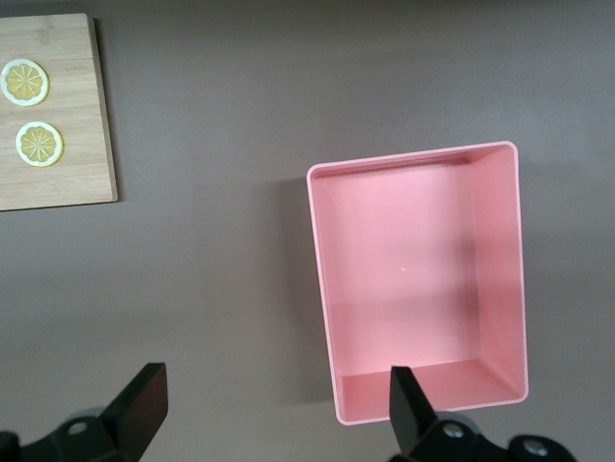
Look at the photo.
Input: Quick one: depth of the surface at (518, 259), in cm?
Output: Its depth is about 45.0 cm.
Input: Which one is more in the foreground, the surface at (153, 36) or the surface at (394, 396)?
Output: I'd say the surface at (394, 396).
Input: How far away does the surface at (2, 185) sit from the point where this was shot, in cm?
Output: Around 50.6 cm.
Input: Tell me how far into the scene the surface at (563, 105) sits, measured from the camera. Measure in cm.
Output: 52.1 cm, roughly.
